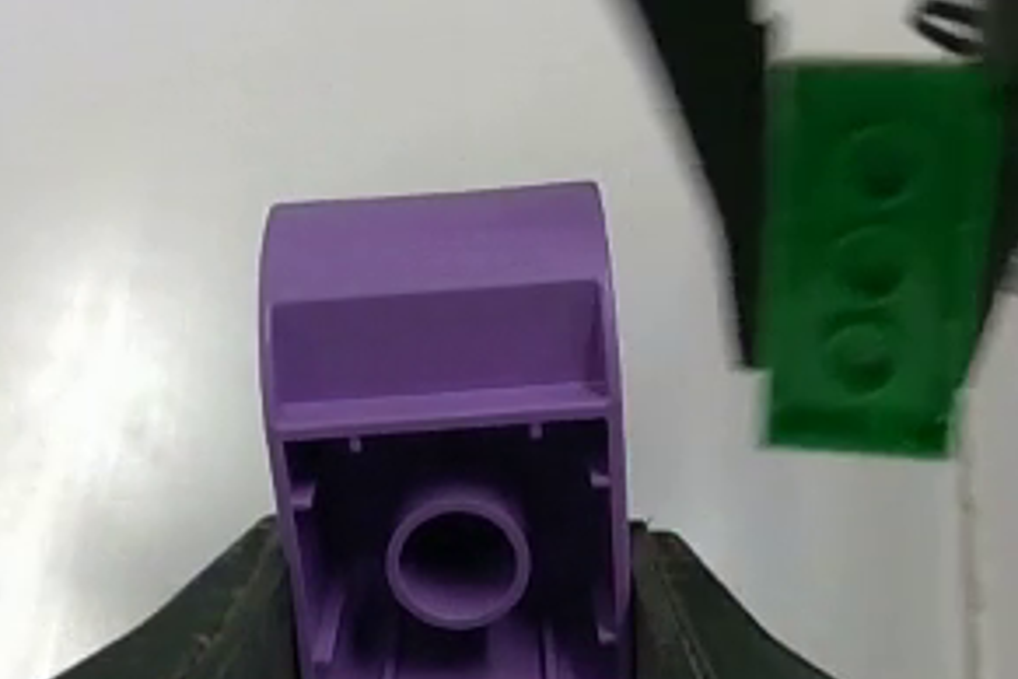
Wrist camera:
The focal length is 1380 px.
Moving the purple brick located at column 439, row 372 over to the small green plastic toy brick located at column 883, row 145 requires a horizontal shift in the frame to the right.
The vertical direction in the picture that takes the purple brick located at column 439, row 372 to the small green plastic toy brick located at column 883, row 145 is up.
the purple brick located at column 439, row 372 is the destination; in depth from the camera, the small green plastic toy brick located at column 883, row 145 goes closer
